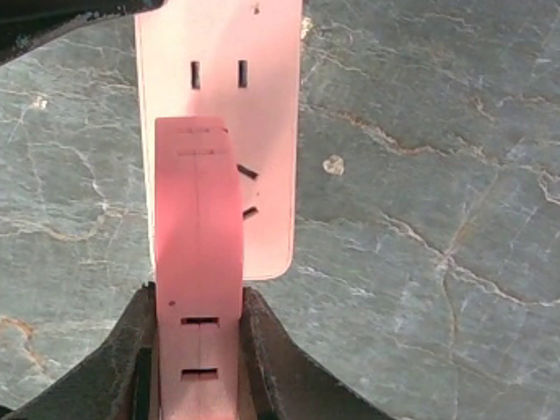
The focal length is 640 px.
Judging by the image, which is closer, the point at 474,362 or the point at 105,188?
the point at 105,188

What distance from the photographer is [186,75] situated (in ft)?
0.557

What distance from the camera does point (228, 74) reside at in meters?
0.171

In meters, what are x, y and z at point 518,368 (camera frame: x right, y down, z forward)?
(0.093, 0.062, 0.260)

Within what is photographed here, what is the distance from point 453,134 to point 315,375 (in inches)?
5.55

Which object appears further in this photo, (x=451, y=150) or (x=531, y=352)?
(x=531, y=352)

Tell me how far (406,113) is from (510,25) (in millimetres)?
40

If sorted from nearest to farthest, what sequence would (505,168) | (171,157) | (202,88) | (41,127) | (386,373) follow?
1. (171,157)
2. (202,88)
3. (41,127)
4. (505,168)
5. (386,373)

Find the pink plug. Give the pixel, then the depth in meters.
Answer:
(197, 231), 0.117 meters

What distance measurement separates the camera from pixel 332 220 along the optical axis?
22.4 cm

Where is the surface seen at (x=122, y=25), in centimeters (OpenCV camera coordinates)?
(-4.8, -5.6, 18.9)

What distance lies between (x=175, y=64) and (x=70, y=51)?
0.144 feet

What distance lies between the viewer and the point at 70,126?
20.0cm

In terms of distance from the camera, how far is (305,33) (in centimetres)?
19.6

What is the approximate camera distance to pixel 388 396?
0.260 meters

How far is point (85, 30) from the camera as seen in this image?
0.618 ft

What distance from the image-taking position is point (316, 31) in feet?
0.645
